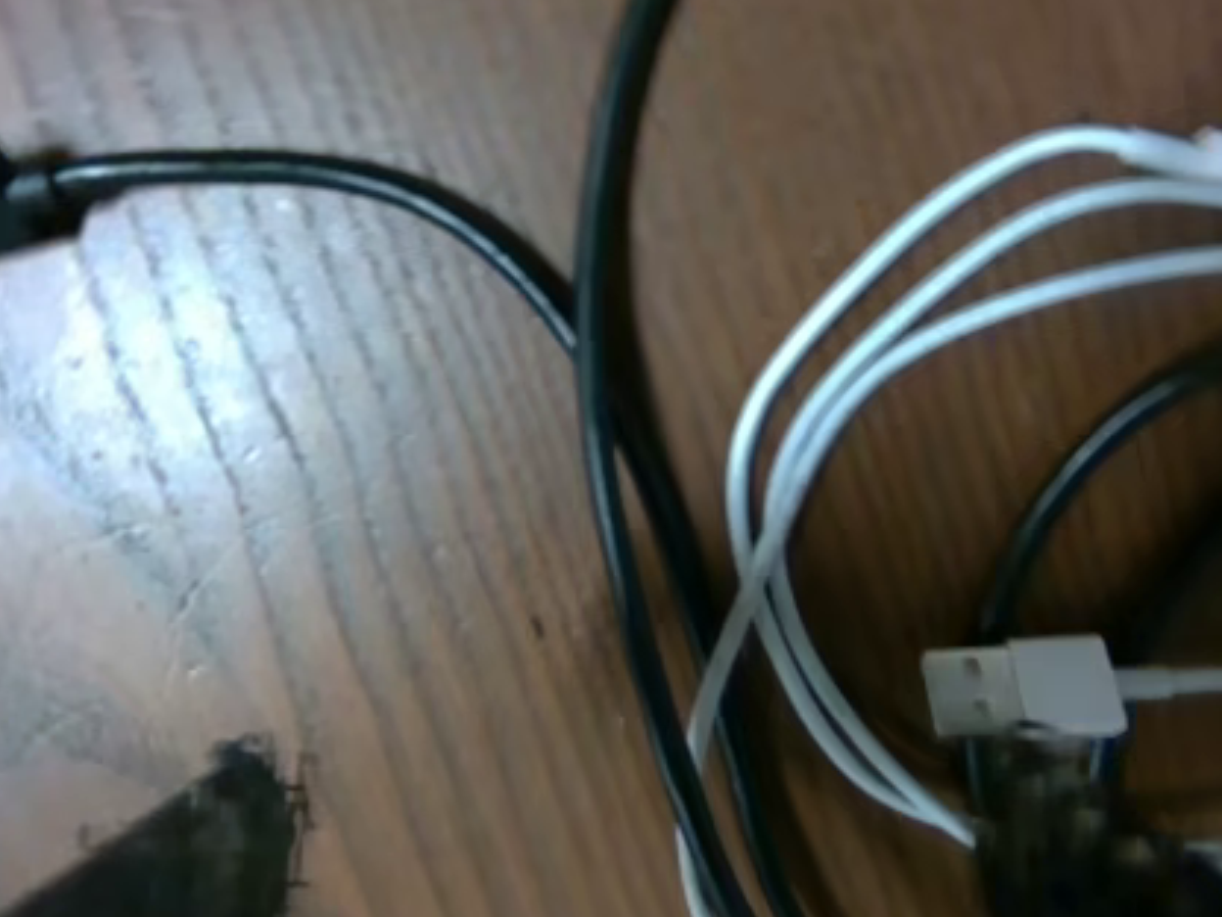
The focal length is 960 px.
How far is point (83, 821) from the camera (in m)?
0.16
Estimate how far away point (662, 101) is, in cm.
12.9
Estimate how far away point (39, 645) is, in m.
0.15
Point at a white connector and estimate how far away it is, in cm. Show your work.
Position in the image: (1035, 683)
Endpoints: (1025, 639), (1025, 724)
Size in the image = 724 - 639 = 85 px
Real size ~ 1.2 cm
Distance from the camera = focal length * real size / size in the image = 960 * 1.2 / 85 = 13.6 cm
